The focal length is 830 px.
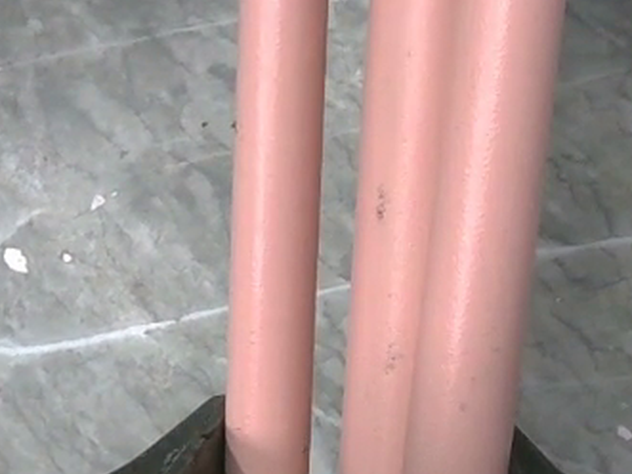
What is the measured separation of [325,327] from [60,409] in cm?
7.9

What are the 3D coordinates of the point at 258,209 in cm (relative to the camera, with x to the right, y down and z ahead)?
(-0.8, -0.4, 12.0)

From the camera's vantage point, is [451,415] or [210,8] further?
[210,8]

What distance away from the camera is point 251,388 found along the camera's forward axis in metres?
0.117

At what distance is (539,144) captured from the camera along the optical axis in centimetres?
10.0

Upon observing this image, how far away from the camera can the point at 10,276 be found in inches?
9.42

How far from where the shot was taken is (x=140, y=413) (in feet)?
0.751

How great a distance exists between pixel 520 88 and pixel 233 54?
14.2cm

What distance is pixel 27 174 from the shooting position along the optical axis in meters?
0.240

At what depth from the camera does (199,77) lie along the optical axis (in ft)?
0.758

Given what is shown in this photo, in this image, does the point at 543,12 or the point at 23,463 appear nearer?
the point at 543,12

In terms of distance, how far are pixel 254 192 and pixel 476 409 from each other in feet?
0.149

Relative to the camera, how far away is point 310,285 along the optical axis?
0.394 feet

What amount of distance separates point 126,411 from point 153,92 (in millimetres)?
87

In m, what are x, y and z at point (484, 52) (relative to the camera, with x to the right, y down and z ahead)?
(0.020, -0.022, 0.099)

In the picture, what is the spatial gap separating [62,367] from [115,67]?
0.275 feet

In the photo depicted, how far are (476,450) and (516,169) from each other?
34mm

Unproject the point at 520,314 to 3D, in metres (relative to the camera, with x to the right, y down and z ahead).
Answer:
(0.025, 0.010, 0.100)

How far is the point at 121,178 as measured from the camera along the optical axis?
234 mm

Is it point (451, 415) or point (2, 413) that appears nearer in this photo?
point (451, 415)

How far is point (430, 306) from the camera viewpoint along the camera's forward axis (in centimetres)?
10.1
